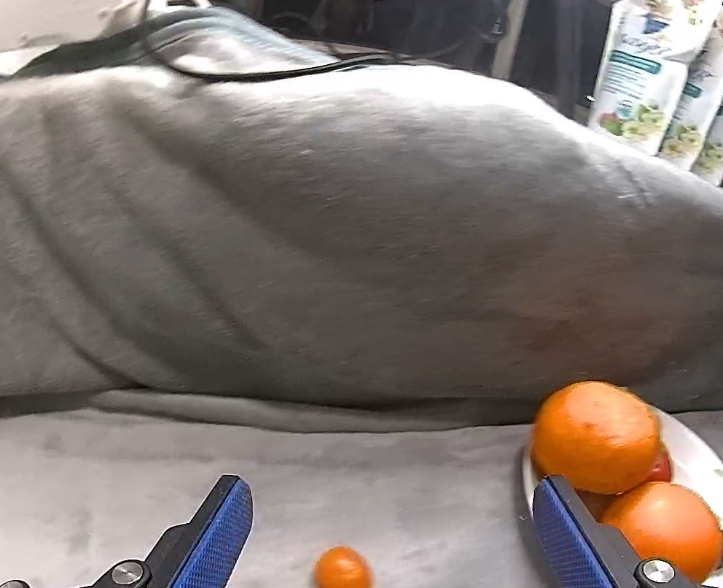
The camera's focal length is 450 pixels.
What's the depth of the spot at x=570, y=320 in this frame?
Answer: 236 mm
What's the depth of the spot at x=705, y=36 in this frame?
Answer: 297 mm
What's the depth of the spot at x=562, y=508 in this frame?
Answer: 90 mm
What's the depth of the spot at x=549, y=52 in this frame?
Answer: 283 mm
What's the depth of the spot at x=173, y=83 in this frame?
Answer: 167 mm
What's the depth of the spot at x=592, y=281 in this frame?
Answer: 224 mm
